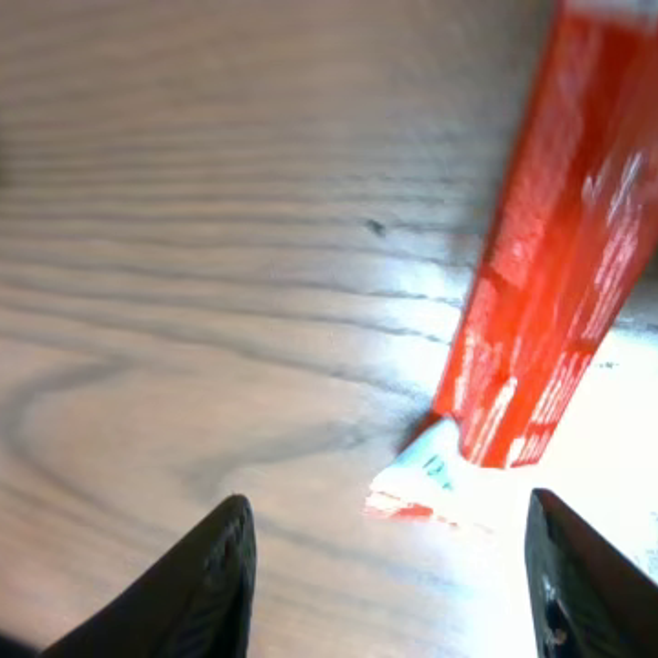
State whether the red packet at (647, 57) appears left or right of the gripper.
Right.
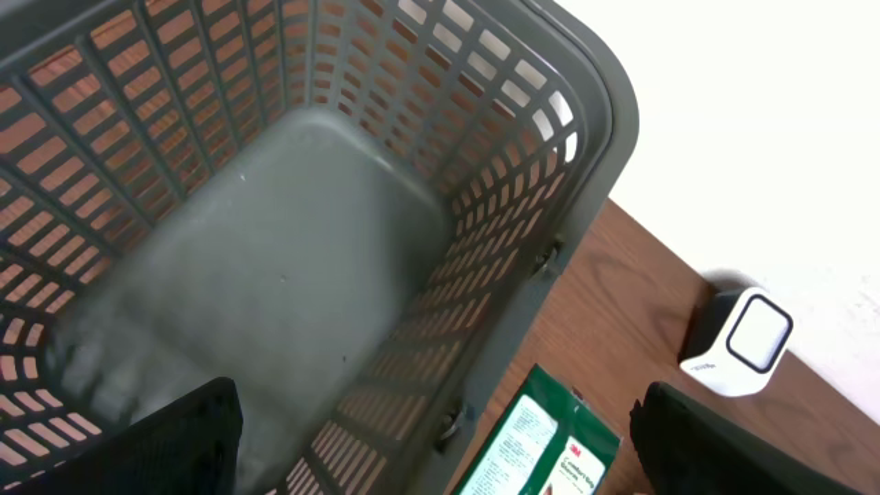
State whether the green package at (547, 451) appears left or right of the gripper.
Right.
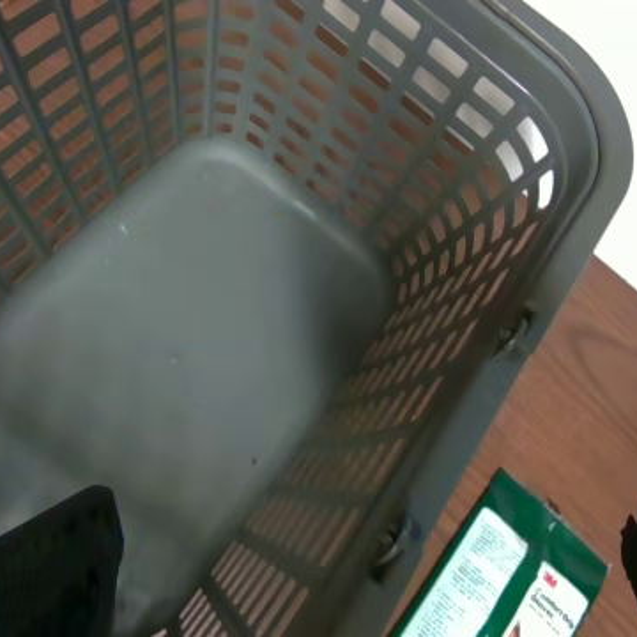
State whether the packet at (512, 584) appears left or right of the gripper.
Right.
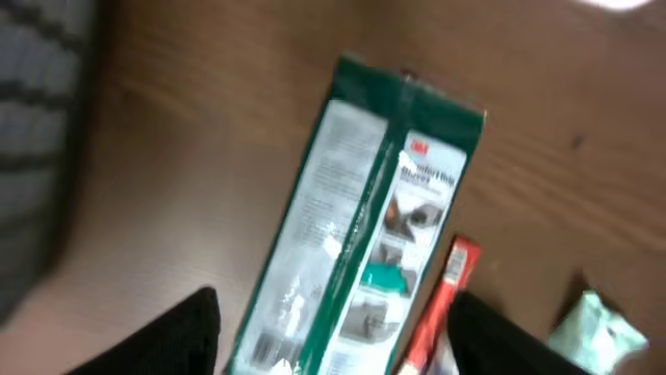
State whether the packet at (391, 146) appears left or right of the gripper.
Right.
